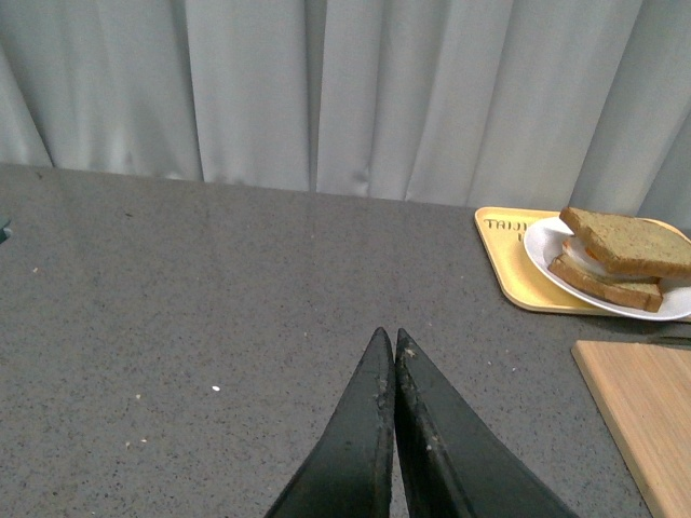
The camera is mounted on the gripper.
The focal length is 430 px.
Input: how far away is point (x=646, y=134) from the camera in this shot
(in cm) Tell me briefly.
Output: Point (x=646, y=134) has a depth from the camera of 59.5 centimetres.
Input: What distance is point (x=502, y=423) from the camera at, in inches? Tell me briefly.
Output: The distance from the camera to point (x=502, y=423) is 14.4 inches.
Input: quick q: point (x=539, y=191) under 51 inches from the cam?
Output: yes
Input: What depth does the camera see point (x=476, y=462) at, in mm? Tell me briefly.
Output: Point (x=476, y=462) is at a depth of 61 millimetres.
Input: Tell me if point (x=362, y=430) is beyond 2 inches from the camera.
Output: yes
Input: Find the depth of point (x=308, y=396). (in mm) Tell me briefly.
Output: From the viewpoint of this photo, point (x=308, y=396) is 379 millimetres away.
